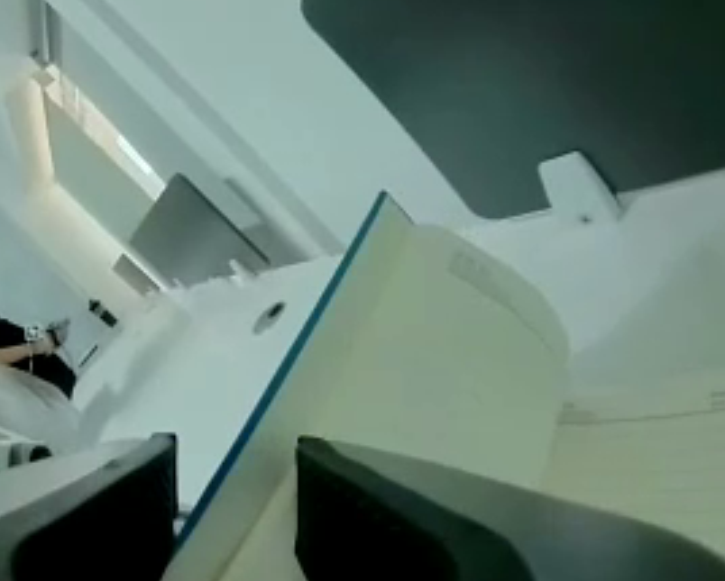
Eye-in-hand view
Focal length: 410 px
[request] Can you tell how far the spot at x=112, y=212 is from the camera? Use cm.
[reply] 185.2
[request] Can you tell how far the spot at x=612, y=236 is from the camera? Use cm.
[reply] 29.1
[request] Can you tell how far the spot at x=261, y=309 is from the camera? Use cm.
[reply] 65.5
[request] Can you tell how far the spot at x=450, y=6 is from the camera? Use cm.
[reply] 21.4
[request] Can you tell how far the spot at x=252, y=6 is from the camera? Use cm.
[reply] 39.8
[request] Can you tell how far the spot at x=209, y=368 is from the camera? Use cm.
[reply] 62.2
